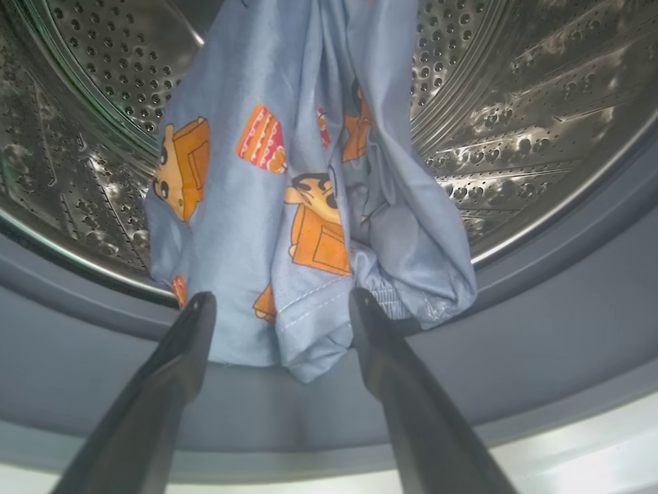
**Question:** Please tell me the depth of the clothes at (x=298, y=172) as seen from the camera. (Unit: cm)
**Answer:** Roughly 14.1cm.

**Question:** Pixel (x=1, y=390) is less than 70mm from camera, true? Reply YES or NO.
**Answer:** NO.

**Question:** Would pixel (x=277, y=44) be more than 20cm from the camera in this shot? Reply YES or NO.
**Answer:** NO.

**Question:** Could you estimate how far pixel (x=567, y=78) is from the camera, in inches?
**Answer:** Roughly 11.8in.

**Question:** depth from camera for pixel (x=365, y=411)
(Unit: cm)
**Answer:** Roughly 15.0cm.

